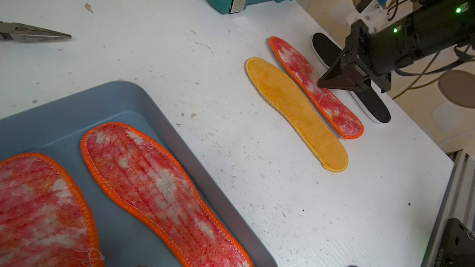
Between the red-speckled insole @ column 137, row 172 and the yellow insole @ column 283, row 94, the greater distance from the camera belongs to the yellow insole.
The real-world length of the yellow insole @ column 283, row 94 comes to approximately 24 centimetres.
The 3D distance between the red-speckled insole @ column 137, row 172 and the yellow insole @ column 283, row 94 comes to 25 centimetres.
